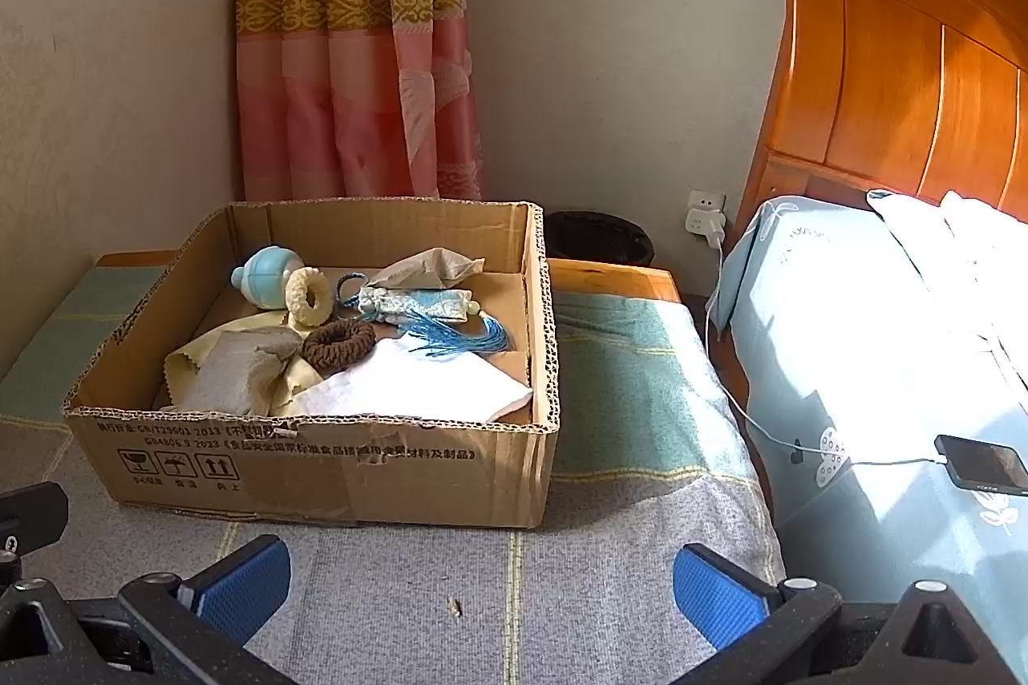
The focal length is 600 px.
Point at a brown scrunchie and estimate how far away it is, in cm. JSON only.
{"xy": [340, 346], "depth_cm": 35.5}
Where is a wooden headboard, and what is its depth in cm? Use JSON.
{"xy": [945, 81], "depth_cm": 80.4}
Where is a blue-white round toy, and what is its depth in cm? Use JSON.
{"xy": [268, 273], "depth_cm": 38.9}
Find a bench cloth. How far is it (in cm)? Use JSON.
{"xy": [408, 602], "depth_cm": 28.2}
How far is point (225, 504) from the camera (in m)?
0.298
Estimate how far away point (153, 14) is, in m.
0.496
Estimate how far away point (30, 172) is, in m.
0.383
